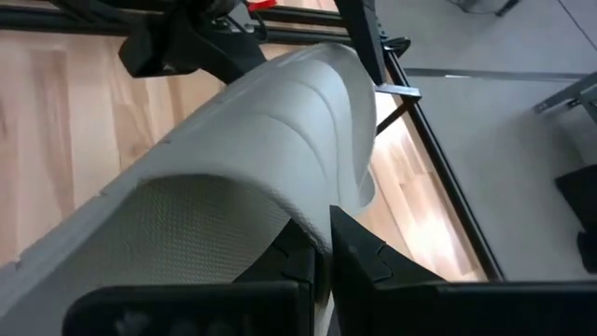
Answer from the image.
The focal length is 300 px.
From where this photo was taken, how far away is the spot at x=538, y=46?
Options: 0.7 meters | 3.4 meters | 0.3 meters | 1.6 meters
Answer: 3.4 meters
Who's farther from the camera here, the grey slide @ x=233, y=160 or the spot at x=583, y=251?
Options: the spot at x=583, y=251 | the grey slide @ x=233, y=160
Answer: the spot at x=583, y=251
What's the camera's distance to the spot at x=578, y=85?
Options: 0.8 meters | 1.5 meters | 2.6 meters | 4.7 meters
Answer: 2.6 meters
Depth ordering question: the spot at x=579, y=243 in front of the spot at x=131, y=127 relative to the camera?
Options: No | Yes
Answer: No
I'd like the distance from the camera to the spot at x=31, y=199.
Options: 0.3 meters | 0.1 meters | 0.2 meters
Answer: 0.3 meters
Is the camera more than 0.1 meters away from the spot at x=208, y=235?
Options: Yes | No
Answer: Yes
